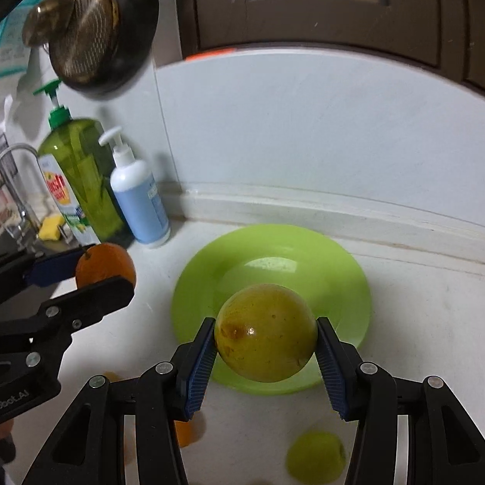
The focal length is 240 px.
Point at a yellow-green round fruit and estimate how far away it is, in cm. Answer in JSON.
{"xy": [265, 328], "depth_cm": 9.1}
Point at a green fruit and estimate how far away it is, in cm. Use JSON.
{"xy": [316, 457], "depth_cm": 12.1}
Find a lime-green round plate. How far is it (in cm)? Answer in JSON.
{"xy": [297, 258], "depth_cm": 30.1}
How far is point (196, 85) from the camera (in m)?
0.23
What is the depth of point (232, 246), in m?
0.31
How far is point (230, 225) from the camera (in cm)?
36.4
